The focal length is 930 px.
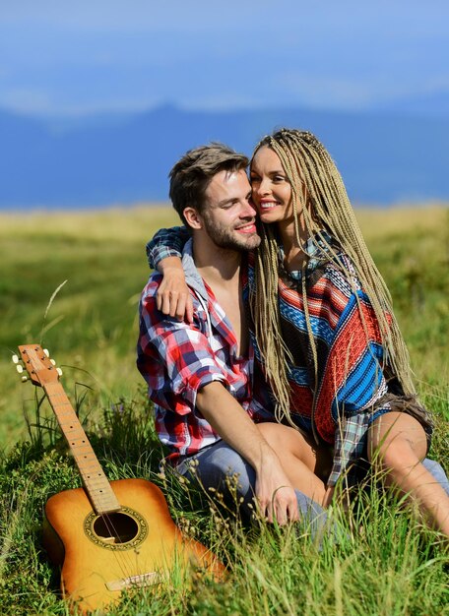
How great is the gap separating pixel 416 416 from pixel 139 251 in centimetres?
3360

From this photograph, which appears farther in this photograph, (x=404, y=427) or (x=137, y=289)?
(x=137, y=289)

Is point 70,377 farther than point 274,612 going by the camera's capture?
Yes

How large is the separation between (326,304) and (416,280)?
9.22 m

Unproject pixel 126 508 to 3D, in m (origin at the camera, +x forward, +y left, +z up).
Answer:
(4.19, 0.44, -0.91)

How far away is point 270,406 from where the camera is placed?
4840 mm

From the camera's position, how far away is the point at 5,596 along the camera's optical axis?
4.07 metres

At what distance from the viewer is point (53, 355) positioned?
54.0 ft

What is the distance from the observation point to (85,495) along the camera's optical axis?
4.29m

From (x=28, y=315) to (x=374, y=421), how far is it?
2079cm

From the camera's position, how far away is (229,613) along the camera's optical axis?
3.26 meters

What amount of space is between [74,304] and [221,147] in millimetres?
19534

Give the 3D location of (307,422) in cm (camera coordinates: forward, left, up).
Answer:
(466, -42, -58)

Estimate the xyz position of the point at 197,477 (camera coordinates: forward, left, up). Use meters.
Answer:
(4.24, 0.12, -0.78)

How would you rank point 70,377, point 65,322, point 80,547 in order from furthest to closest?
point 65,322
point 70,377
point 80,547

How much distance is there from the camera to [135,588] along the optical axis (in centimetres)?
381

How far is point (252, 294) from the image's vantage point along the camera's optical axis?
4.75 meters

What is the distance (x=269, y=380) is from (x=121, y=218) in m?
49.2

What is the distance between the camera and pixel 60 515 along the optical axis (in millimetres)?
4129

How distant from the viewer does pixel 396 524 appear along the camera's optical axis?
4027mm

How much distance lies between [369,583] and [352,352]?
49.9 inches

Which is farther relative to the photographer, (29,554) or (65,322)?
(65,322)

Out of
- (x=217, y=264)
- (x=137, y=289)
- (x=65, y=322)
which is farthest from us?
(x=137, y=289)
